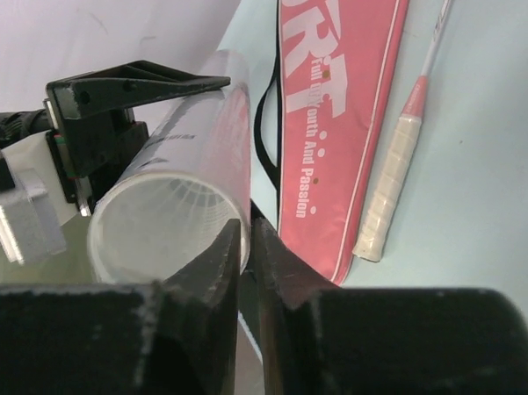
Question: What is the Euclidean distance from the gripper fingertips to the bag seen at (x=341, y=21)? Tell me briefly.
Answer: The bag seen at (x=341, y=21) is located 40.6 cm from the end effector's fingertips.

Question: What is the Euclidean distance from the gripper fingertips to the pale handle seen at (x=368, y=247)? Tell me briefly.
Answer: The pale handle seen at (x=368, y=247) is located 26.6 cm from the end effector's fingertips.

